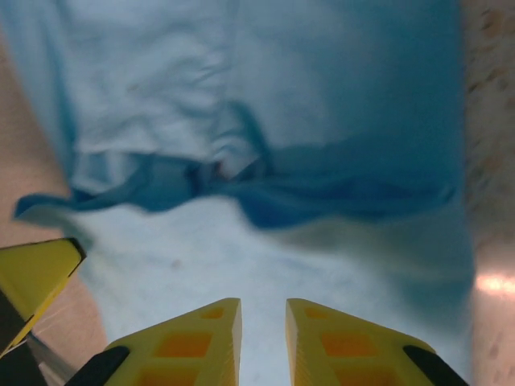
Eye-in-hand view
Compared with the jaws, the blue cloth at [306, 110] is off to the right.
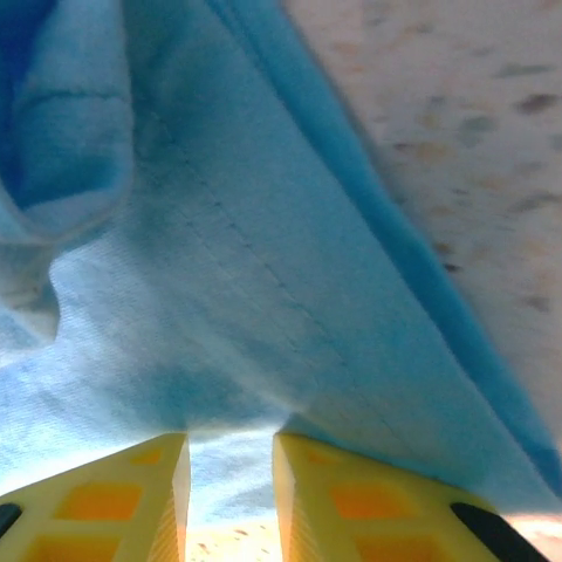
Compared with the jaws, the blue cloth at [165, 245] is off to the left.
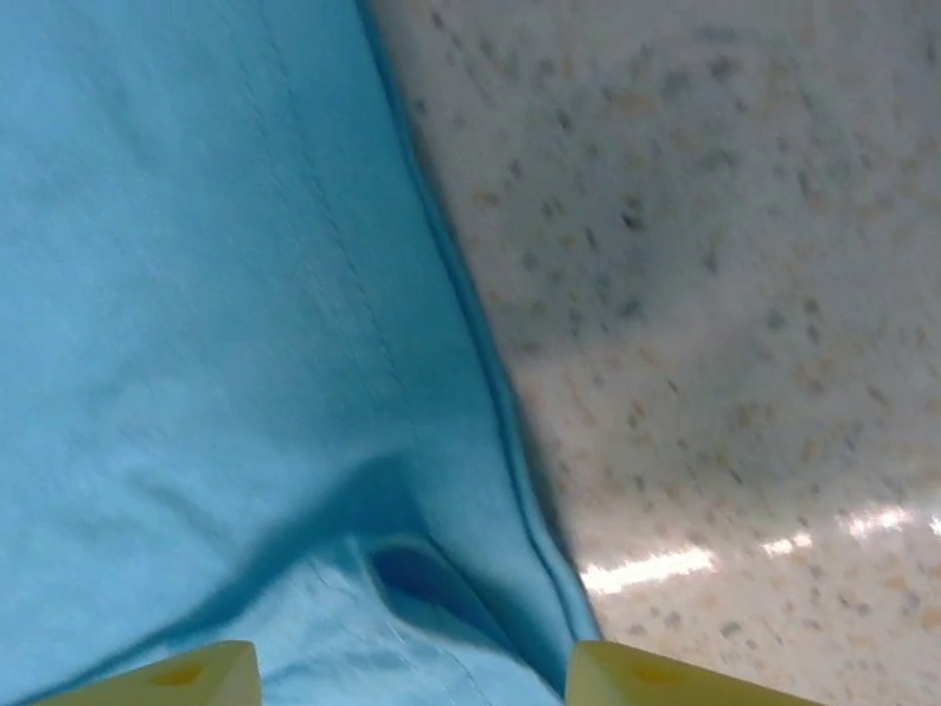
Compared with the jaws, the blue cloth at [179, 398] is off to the left.
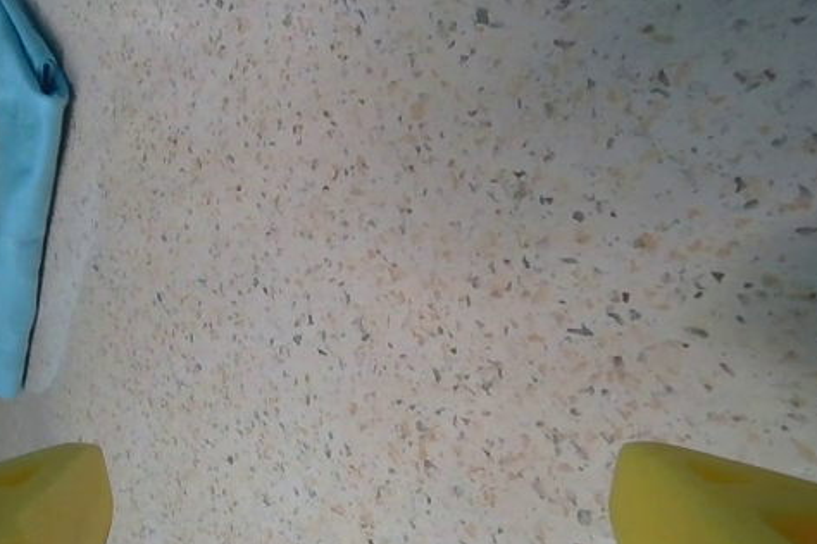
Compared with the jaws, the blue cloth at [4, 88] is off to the left.
